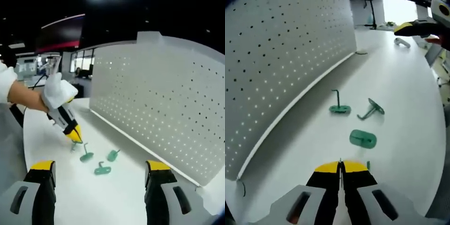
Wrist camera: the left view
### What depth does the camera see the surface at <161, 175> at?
Roughly 7.4 cm.

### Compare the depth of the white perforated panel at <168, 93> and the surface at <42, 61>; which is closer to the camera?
The white perforated panel at <168, 93>.

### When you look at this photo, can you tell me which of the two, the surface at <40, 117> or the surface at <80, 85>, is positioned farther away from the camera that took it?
The surface at <80, 85>.

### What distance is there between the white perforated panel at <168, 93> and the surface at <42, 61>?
Roughly 575.4 cm.

